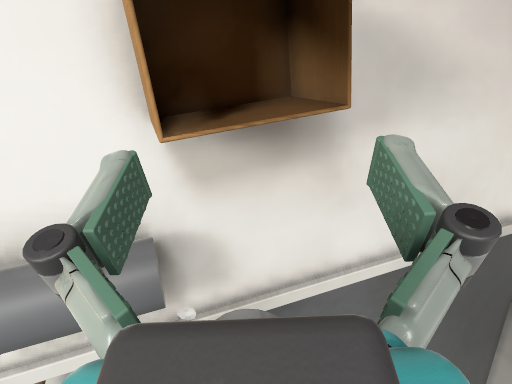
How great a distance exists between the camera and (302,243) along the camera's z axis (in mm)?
359

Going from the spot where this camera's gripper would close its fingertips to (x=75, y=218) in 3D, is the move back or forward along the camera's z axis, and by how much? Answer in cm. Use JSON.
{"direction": "back", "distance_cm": 3.5}

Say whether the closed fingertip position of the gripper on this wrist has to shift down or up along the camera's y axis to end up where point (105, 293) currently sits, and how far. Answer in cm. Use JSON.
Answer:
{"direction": "down", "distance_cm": 3.7}

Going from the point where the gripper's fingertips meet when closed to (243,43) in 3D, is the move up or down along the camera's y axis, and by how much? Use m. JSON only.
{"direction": "up", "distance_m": 0.112}

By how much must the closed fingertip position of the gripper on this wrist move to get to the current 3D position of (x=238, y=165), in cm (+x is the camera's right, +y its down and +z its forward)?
(-1.7, -1.4, 16.4)

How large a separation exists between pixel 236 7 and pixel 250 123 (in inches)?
4.65

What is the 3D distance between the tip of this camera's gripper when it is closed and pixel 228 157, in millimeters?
161

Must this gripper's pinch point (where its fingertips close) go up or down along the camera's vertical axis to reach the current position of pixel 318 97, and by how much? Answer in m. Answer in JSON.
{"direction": "up", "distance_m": 0.063}

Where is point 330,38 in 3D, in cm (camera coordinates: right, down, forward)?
(5.1, -10.5, 21.7)

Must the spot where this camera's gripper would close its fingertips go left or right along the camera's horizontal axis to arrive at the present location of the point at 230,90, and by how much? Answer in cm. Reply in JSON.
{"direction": "left", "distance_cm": 2.2}

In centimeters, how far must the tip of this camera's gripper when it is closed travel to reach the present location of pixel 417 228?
6.6

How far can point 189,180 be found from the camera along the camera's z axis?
0.946 ft

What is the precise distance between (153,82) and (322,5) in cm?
13.6

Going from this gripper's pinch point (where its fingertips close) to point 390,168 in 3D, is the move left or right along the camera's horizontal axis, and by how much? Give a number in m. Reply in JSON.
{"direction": "right", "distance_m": 0.048}

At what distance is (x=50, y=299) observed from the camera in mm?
223

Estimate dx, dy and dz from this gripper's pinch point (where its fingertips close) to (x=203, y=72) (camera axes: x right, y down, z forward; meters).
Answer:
(-0.043, -0.086, 0.123)

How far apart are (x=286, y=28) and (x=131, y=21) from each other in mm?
153

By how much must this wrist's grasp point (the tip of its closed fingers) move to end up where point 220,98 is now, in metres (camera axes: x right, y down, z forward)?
(-0.031, -0.069, 0.135)

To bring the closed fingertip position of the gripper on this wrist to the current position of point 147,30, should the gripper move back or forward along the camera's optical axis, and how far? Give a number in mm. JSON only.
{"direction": "forward", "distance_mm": 100}

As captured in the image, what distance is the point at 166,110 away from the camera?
0.849 feet
